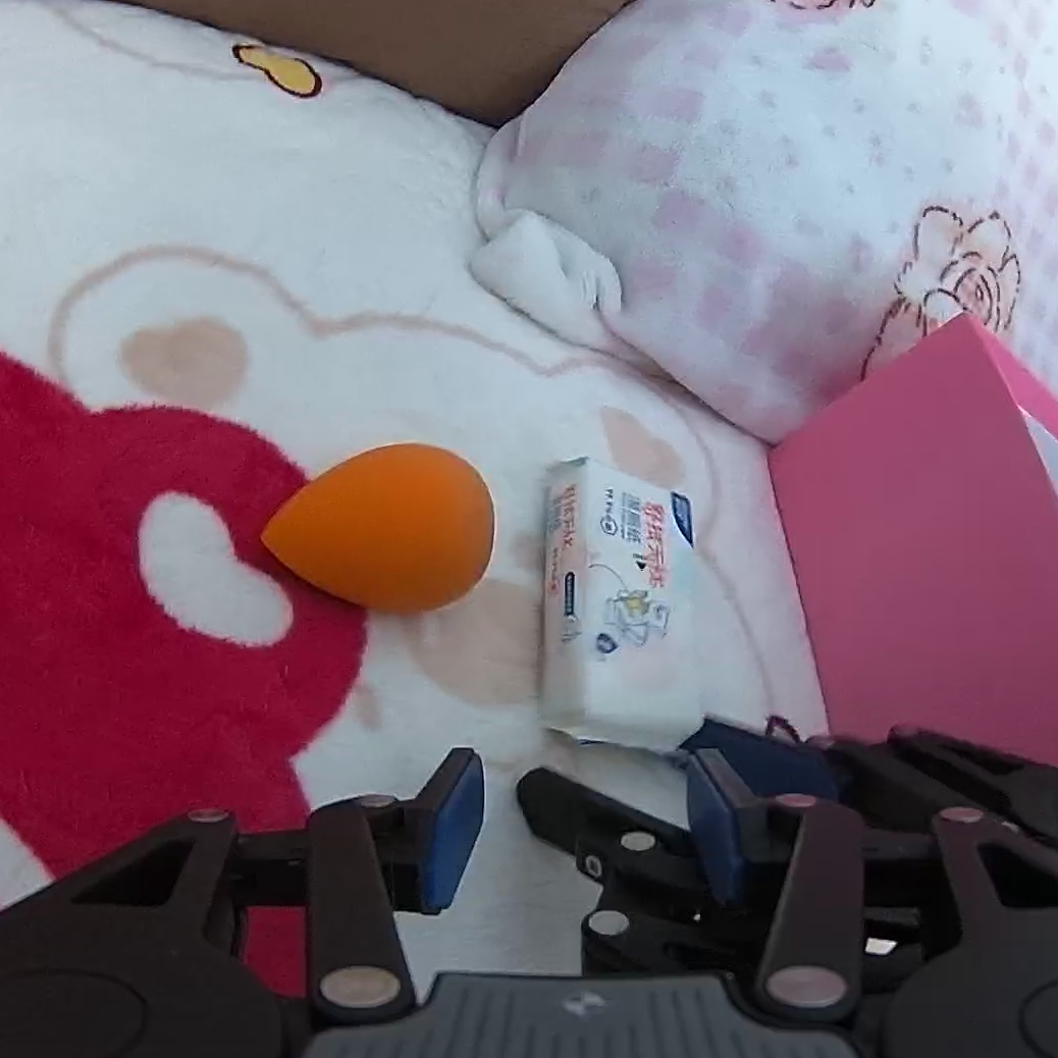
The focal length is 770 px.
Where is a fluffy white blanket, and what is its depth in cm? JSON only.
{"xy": [12, 267], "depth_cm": 14.4}
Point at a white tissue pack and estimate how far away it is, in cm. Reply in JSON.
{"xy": [619, 593], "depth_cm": 20.9}
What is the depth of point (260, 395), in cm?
18.1
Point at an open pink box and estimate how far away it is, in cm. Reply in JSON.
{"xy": [960, 593], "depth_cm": 23.0}
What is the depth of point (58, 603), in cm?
13.1
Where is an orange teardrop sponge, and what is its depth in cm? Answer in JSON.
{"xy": [384, 527], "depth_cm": 16.4}
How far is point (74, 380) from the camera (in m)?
0.149
